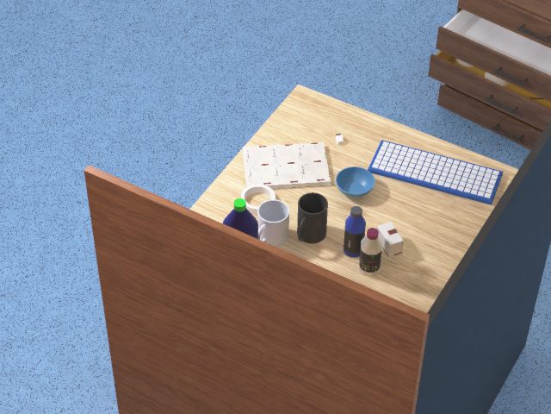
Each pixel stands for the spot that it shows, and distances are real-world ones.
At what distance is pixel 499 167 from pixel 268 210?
69.7 cm

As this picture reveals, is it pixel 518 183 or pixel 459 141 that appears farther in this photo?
pixel 459 141

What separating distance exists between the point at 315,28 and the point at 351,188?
5.903 feet

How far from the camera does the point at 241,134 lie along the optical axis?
4.757 meters

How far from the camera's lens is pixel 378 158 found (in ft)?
11.783

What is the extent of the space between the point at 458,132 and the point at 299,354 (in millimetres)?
2050

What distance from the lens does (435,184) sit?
352.5cm

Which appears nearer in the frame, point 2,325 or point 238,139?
point 2,325

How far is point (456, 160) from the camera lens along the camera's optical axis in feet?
11.767

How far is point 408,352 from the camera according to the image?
8.862 ft

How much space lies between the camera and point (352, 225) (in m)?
3.275

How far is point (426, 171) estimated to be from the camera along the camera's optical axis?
3.557m

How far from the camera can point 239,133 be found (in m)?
4.760

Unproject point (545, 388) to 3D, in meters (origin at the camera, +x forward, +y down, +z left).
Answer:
(3.967, 0.566, -0.843)

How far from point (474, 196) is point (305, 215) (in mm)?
506

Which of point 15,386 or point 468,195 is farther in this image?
point 15,386

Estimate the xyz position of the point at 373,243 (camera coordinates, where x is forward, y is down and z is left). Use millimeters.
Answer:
(3234, 93, -249)
